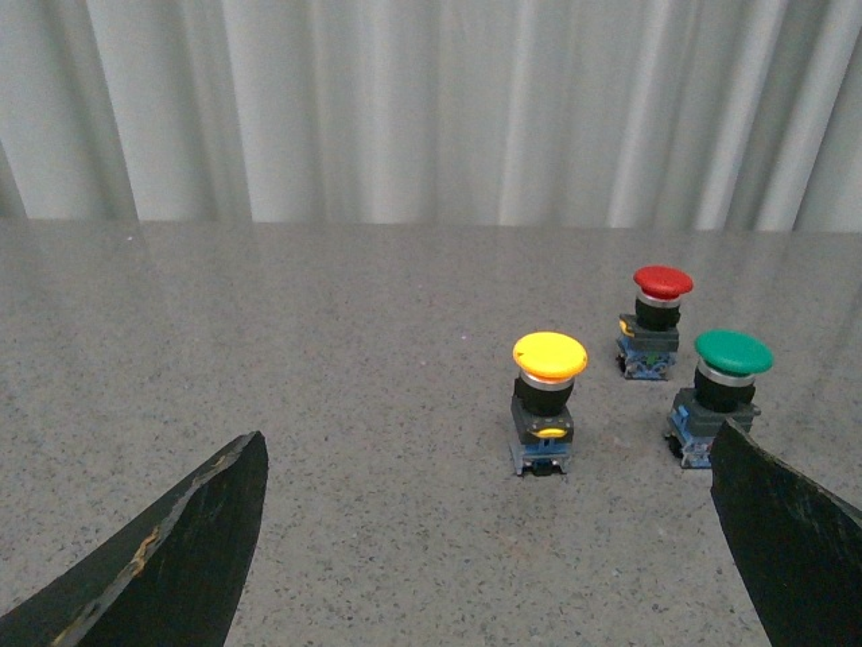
Q: Check whether the yellow button at [551, 357] sits less than 14 inches away from the jaw tips. Yes or no?
A: yes
